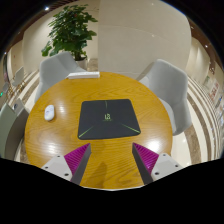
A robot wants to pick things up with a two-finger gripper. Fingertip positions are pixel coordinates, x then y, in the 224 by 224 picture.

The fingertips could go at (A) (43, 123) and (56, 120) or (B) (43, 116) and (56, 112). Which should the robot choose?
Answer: B

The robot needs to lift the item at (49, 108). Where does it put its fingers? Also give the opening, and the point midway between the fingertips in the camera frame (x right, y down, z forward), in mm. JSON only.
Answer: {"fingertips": [[44, 115], [56, 111]], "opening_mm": 77, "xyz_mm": [-308, 10, 354]}

